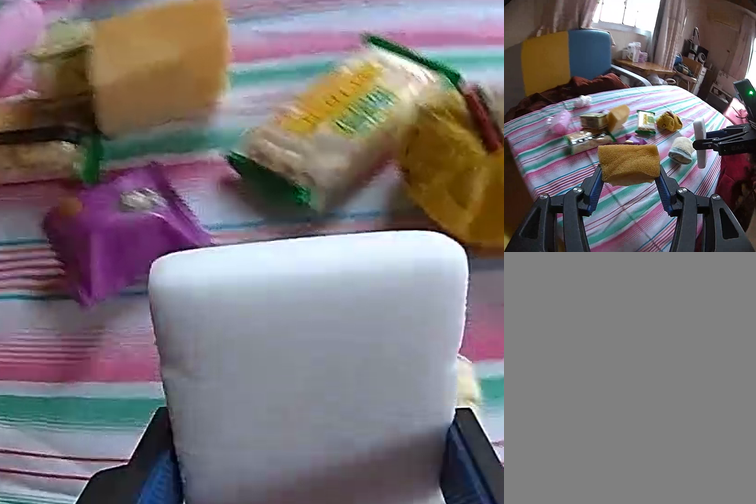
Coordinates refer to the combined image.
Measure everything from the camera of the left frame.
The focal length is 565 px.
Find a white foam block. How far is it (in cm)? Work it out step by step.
Pixel: (313, 426)
Endpoints: (175, 443), (453, 416)
Span in the image = √((453 - 175)² + (443 - 416)²) = 279 px
Actual span ≈ 5.6 cm
Depth = focal length · actual span / span in the image = 565 · 5.6 / 279 = 11.3 cm
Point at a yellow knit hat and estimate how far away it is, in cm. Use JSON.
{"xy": [491, 171], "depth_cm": 20.0}
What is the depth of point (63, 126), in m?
0.262
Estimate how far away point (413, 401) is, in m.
0.107
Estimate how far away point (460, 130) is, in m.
0.201
